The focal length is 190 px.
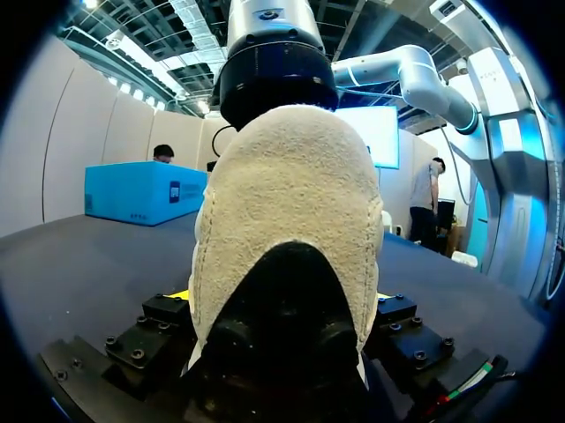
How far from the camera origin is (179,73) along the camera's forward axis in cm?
381.7

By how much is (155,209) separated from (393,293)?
1.464 feet

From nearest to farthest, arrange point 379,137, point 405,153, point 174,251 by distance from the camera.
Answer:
point 174,251 → point 379,137 → point 405,153

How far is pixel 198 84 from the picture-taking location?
449.9 cm

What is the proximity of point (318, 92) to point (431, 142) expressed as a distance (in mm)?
3779

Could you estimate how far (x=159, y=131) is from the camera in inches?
75.54

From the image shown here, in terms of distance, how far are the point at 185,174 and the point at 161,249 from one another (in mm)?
315

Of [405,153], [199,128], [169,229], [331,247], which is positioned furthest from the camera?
[199,128]

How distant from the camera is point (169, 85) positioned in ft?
12.743

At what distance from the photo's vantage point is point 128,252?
0.635 feet

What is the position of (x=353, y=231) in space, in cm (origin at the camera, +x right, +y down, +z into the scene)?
(2.4, 0.5, 5.8)

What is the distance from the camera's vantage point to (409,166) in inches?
78.82

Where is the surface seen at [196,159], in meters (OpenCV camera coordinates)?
(-1.272, -0.853, 2.519)

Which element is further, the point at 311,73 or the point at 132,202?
the point at 132,202

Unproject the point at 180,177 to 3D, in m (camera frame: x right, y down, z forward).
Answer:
(-0.273, -0.104, 0.448)

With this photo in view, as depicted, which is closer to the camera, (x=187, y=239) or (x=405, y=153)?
(x=187, y=239)

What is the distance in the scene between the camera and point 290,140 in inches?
2.35

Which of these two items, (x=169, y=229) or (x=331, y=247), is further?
(x=169, y=229)

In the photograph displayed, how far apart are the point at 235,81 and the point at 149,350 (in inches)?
4.92

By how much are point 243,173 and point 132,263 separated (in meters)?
0.213

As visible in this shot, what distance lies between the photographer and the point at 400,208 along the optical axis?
203.4 centimetres

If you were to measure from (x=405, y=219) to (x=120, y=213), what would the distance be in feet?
8.807

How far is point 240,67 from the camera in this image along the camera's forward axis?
7.8cm
